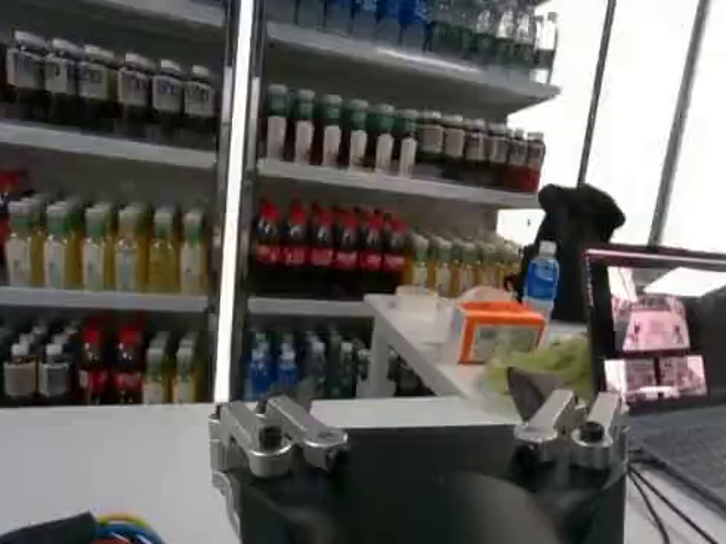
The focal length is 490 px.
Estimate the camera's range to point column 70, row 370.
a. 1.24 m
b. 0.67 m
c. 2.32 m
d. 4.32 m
a.
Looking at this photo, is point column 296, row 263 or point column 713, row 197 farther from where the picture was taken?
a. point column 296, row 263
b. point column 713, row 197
b.
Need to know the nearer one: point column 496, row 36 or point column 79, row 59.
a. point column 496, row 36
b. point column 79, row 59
b.
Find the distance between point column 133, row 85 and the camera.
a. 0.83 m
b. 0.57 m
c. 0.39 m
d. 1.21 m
d.
